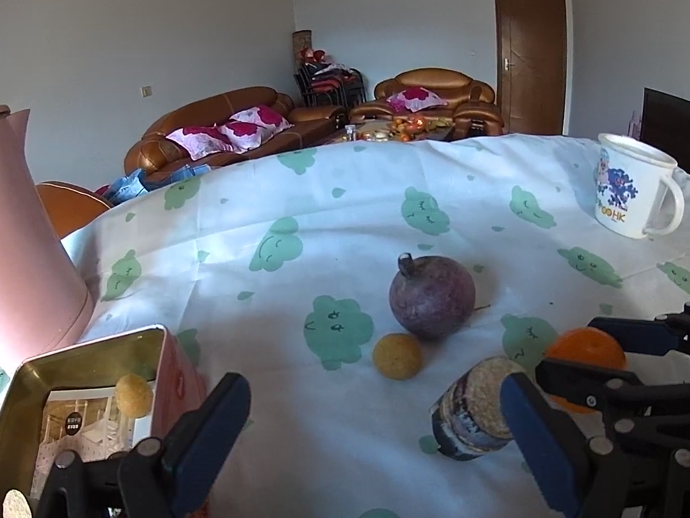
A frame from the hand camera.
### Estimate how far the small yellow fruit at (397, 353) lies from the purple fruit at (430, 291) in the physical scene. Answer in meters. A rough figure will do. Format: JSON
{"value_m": 0.04}

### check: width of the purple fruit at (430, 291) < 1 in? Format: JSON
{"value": false}

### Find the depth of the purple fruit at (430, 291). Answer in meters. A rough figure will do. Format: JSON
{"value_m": 0.18}

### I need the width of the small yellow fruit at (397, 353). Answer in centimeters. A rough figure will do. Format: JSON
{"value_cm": 3}

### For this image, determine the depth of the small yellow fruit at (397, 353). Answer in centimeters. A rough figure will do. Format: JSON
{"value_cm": 17}

